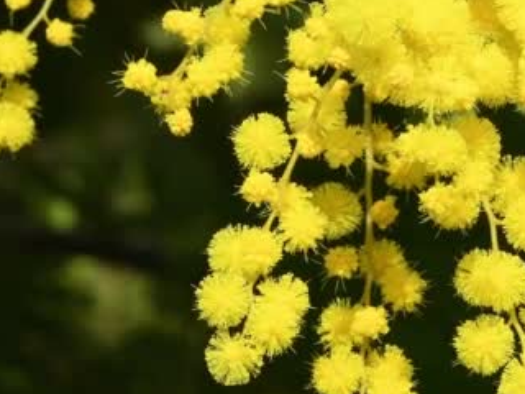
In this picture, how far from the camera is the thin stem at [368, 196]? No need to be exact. 9 inches
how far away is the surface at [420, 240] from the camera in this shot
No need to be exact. 11 inches
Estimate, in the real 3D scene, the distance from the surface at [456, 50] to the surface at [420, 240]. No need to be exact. 3 inches
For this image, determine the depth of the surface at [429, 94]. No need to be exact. 9 inches
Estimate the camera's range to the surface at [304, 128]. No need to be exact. 9 inches
